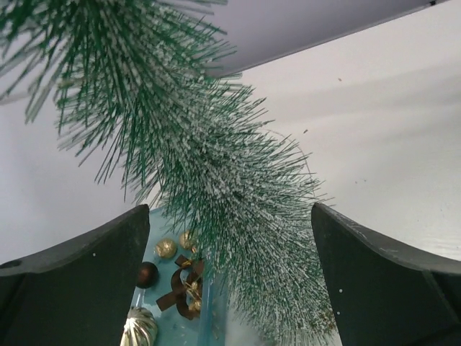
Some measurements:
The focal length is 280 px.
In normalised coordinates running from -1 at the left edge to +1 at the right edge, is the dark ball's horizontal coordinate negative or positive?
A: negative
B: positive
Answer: A
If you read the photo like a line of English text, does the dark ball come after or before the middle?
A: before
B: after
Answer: A
